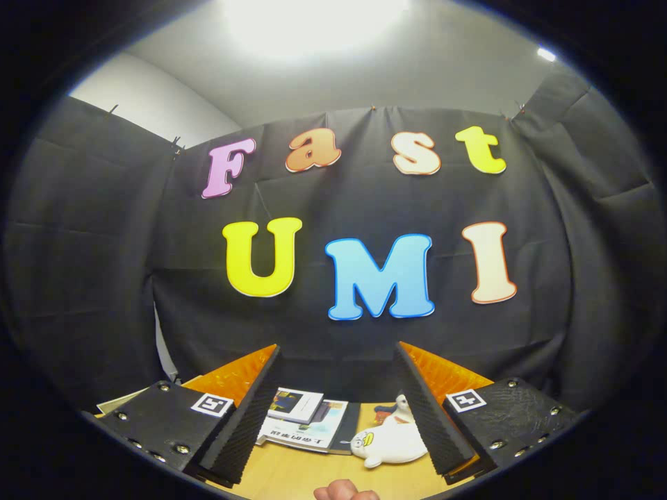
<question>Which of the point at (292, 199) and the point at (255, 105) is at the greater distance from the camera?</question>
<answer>The point at (255, 105).</answer>
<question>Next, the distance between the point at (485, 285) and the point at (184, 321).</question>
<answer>1201 millimetres.</answer>
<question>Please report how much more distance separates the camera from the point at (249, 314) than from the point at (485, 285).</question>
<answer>188 millimetres.</answer>
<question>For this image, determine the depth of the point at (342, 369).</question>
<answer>655 millimetres.</answer>
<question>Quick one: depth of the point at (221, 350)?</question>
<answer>763 millimetres.</answer>
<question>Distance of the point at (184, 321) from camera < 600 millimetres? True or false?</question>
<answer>False.</answer>
